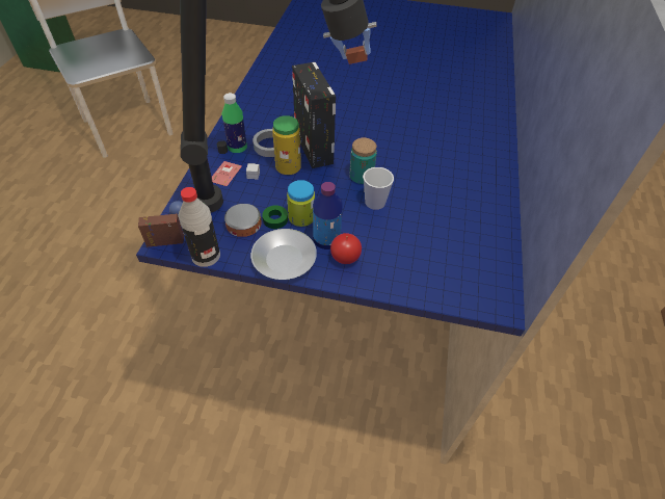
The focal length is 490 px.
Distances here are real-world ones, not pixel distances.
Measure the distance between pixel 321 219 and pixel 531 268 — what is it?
1.536 feet

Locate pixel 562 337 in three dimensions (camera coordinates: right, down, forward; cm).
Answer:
(96.9, 37.0, 205.0)

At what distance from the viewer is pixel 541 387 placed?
1.906 meters

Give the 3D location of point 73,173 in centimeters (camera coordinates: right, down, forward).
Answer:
(-139.2, -41.0, 261.5)

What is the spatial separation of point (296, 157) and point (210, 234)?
34.8cm

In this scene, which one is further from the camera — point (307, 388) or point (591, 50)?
point (307, 388)

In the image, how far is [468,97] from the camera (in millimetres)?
1564

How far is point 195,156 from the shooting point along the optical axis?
1076 mm

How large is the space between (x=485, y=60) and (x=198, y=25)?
1.172 meters

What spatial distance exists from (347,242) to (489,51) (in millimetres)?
1107

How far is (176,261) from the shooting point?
1113 millimetres

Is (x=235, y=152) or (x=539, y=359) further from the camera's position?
(x=539, y=359)

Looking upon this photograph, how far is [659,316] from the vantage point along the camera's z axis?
2128 millimetres

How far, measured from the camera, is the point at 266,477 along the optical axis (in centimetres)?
167.1

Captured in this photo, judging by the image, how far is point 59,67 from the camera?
2.432 meters

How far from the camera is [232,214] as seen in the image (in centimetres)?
116.2

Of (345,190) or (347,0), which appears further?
(345,190)
